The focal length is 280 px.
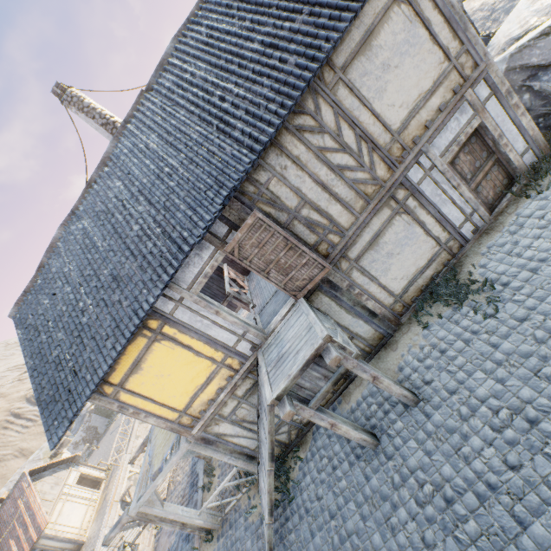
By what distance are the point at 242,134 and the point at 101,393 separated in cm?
684

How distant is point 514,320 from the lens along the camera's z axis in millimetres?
5599

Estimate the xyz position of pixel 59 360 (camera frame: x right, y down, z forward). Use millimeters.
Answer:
(-5362, 2118, 6890)

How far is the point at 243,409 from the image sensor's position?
773 cm

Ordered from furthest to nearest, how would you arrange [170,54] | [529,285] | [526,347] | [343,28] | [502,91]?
[170,54] > [502,91] > [529,285] > [526,347] > [343,28]

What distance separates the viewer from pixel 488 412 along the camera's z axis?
513 cm

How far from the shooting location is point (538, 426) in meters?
4.49

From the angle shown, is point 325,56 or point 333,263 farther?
point 333,263

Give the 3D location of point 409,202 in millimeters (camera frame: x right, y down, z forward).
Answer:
(3224, -1762, 6671)

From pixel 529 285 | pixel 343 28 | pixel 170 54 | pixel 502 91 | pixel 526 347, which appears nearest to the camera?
pixel 343 28

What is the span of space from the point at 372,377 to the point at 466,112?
20.4 feet

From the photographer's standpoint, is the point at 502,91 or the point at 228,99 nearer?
the point at 228,99

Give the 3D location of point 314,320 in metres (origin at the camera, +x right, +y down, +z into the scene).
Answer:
(0.81, 0.94, 5.73)

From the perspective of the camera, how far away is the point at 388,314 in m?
7.64

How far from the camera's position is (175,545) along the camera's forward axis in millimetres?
10790

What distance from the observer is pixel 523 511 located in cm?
414

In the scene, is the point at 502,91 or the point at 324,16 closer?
the point at 324,16

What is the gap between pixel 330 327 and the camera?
6086 millimetres

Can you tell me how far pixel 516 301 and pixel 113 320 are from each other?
28.2ft

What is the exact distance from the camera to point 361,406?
740cm

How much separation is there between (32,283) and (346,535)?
10547 millimetres

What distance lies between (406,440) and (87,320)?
25.6ft

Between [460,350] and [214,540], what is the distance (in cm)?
986
